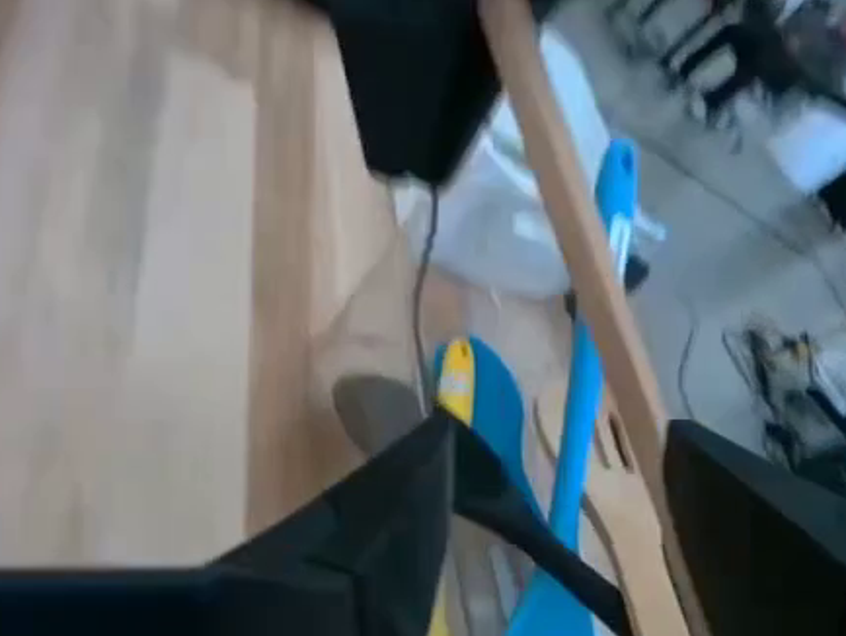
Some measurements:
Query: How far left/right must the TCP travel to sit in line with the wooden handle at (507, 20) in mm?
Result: left: 9
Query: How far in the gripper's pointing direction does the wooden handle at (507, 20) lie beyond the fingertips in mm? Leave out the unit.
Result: 53
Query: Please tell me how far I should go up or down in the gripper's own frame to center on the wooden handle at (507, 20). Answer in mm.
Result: up: 71
